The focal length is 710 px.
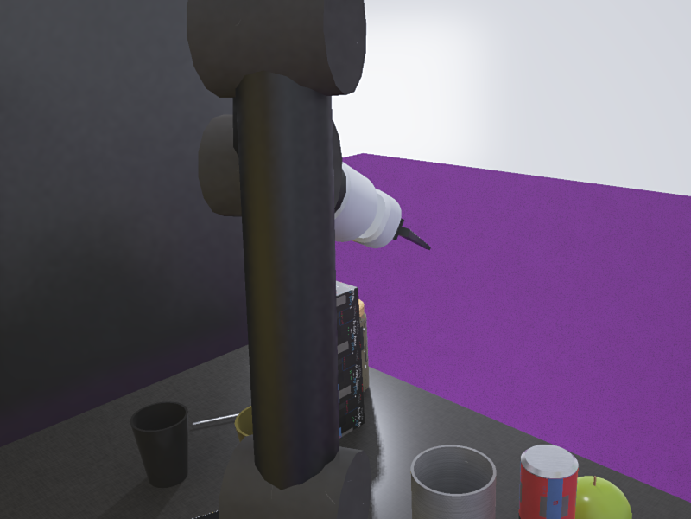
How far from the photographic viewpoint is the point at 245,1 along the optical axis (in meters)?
0.448

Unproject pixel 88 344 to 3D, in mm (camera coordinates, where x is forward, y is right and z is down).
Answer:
(1132, -409, 136)

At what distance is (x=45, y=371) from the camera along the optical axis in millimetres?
1091

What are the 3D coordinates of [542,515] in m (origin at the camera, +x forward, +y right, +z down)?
(0.670, 0.186, 0.241)

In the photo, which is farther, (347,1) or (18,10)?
(18,10)

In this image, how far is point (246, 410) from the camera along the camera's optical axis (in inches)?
34.74

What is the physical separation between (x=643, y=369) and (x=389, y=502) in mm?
2073

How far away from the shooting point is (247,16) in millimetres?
448

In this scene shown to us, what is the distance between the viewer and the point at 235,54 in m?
0.460

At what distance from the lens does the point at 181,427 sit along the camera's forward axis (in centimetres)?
86.6

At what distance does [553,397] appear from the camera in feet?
8.089

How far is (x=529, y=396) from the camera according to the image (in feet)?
8.134

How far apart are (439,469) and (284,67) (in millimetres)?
486

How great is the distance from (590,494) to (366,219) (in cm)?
36.2

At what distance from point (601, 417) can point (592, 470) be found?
5.171 feet

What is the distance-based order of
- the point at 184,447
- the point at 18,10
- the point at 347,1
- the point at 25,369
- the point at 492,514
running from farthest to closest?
the point at 25,369, the point at 18,10, the point at 184,447, the point at 492,514, the point at 347,1

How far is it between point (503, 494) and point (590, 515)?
0.462 ft

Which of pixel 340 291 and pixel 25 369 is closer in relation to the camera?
pixel 340 291

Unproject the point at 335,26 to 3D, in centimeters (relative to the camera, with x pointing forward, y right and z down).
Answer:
(45.2, -0.6, -14.8)

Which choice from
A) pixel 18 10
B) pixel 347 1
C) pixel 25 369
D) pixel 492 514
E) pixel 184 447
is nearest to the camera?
pixel 347 1

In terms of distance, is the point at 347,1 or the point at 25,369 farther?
the point at 25,369

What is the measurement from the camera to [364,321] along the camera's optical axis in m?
1.047

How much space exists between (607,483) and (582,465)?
0.476 feet
